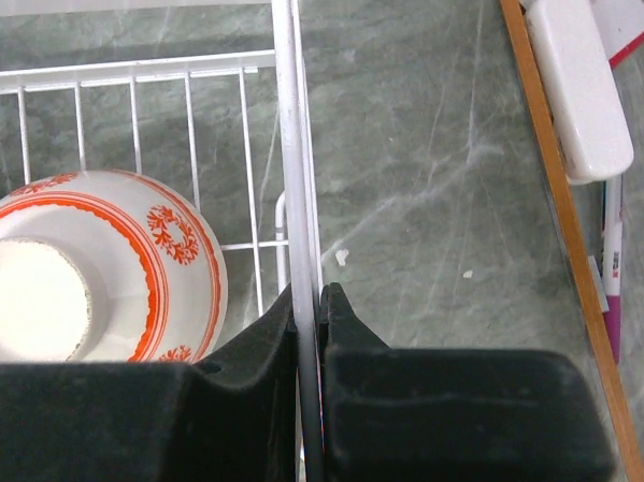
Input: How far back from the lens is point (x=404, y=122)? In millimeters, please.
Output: 254 millimeters.
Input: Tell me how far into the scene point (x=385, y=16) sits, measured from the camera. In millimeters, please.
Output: 255 millimeters.
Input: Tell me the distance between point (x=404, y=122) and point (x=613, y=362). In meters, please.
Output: 0.178 meters.
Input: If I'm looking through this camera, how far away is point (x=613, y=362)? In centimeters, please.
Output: 22.3 centimeters.
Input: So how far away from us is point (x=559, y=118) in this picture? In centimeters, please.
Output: 22.3 centimeters.
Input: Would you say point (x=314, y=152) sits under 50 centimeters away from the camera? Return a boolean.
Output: True
